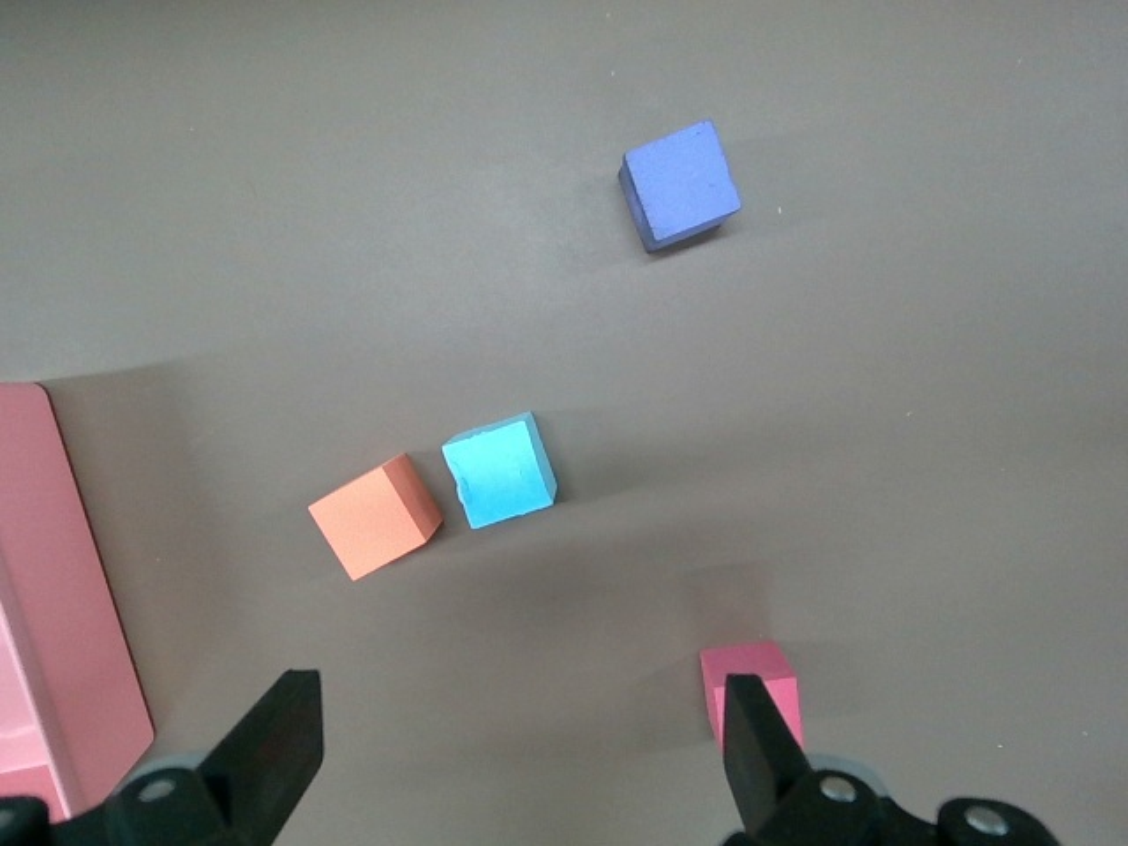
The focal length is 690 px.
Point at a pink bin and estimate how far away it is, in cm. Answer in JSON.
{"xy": [71, 608], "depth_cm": 48.2}
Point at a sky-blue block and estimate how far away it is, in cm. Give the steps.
Location: (499, 473)
Opposite edges: (486, 427), (516, 517)
Size in pixels = √((516 - 486)² + (517 - 427)²) = 95 px
Real size ≈ 6.4 cm
Depth = focal length · real size / size in pixels = 690 · 6.4 / 95 = 46.5 cm
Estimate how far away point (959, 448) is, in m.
0.511
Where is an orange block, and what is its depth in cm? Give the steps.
Location: (376, 513)
Opposite edges: (330, 545), (428, 489)
Size in pixels = √((428 - 330)² + (545 - 489)²) = 113 px
Real size ≈ 8.0 cm
Depth = focal length · real size / size in pixels = 690 · 8.0 / 113 = 48.8 cm
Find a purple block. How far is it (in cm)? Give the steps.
Location: (681, 184)
Opposite edges: (660, 138), (698, 235)
Size in pixels = √((698 - 660)² + (235 - 138)²) = 104 px
Real size ≈ 6.4 cm
Depth = focal length · real size / size in pixels = 690 · 6.4 / 104 = 42.5 cm
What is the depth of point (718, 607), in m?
0.530
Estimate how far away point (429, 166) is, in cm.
48.4
